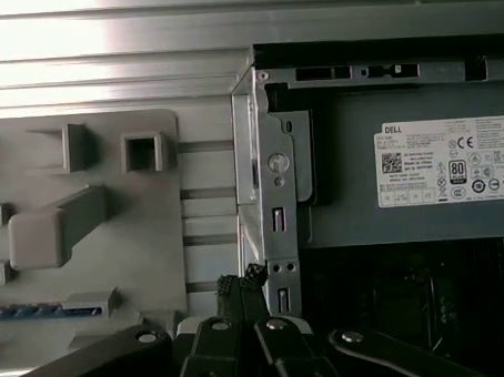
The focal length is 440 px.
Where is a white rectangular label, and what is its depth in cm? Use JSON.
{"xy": [439, 161], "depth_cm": 22.2}
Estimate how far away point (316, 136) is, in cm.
21.4
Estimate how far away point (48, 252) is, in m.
0.229
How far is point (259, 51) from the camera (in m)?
0.207
